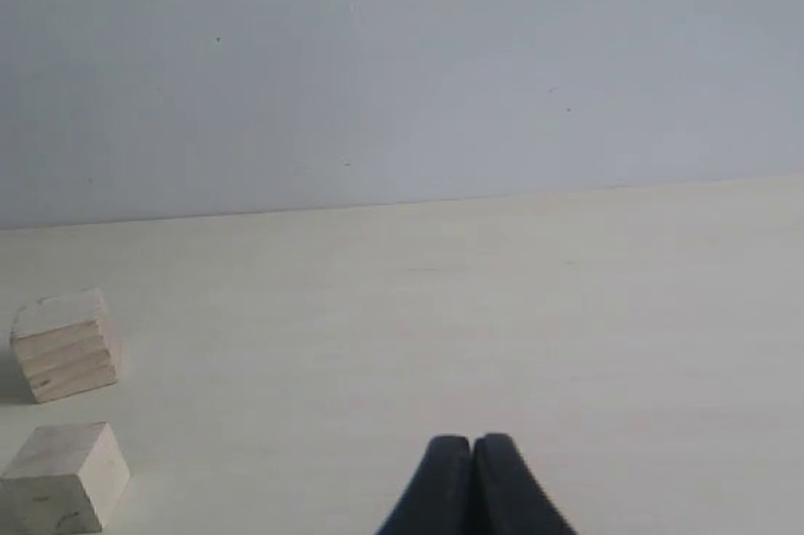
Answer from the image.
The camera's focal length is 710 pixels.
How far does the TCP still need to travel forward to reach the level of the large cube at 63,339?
~12.5 in
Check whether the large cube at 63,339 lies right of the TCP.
no
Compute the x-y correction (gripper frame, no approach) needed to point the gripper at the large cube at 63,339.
left 9.8 in, down 4.5 in
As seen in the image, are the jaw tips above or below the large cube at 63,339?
below
